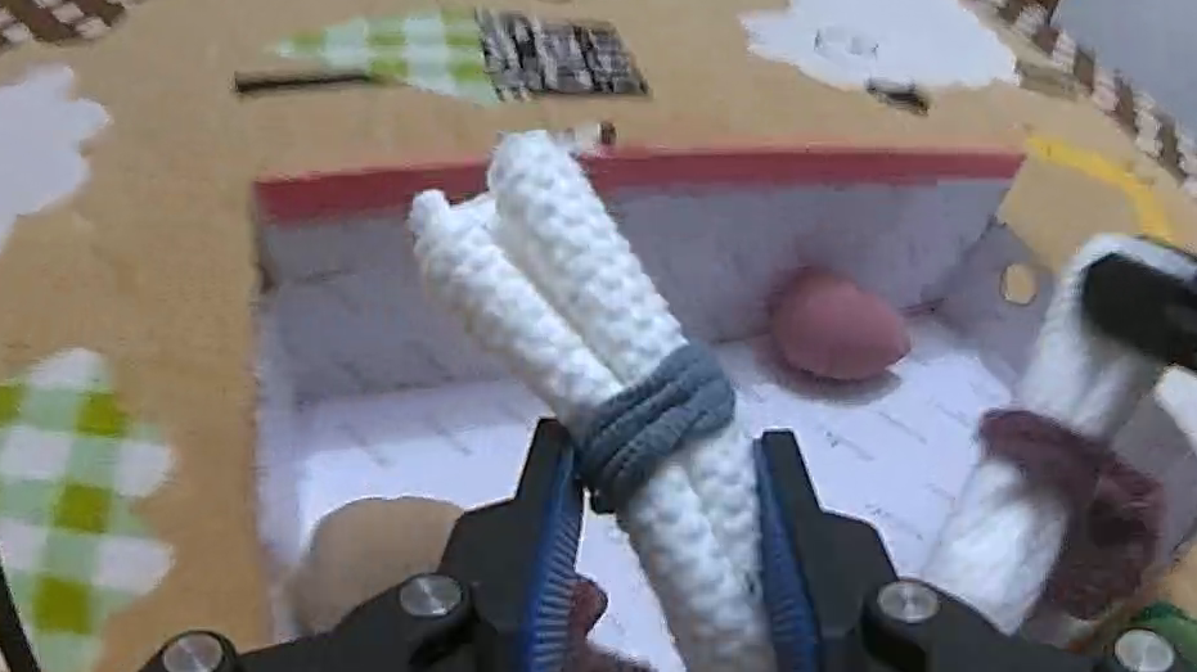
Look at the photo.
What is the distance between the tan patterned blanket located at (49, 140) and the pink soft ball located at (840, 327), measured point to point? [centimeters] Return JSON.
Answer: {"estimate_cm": 38.6}
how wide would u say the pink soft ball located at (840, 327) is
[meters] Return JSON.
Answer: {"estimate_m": 0.036}
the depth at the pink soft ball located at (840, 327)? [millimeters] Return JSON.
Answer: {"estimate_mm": 275}
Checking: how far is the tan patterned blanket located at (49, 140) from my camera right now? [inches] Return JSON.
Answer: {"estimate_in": 12.3}
